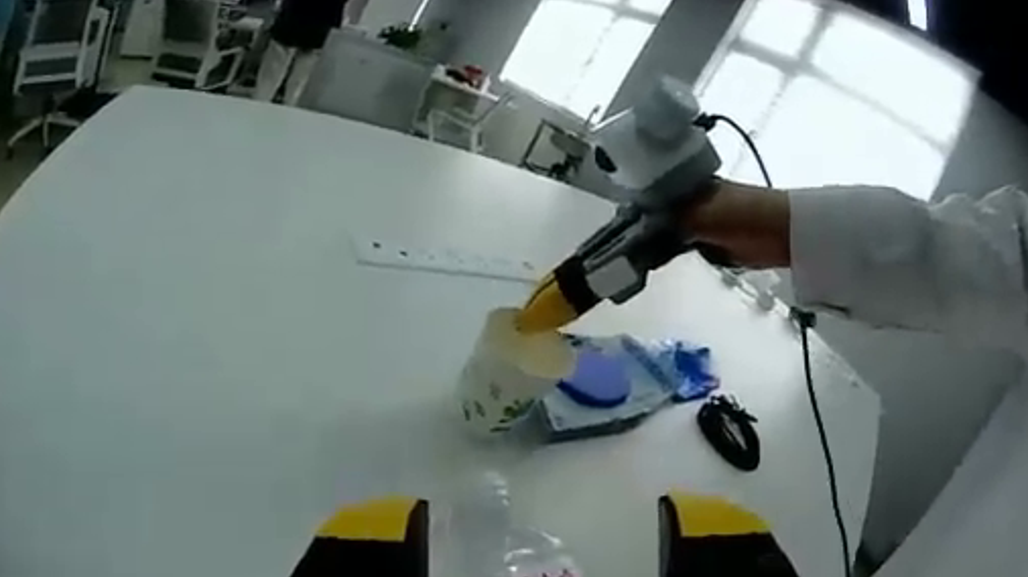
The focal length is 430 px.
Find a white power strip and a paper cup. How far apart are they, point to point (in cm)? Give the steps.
White power strip: pixel (374, 250), depth ≈ 44.4 cm
Paper cup: pixel (510, 372), depth ≈ 26.9 cm
Difference across the image ≈ 19.7 cm
Depth difference = 44.4 − 26.9 = 17.5 cm
Total distance = √(difference across the image² + depth difference²) = √(19.7² + 17.5²) = 26.4 cm
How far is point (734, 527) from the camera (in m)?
0.089
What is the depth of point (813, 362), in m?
1.131
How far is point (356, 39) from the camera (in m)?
1.198
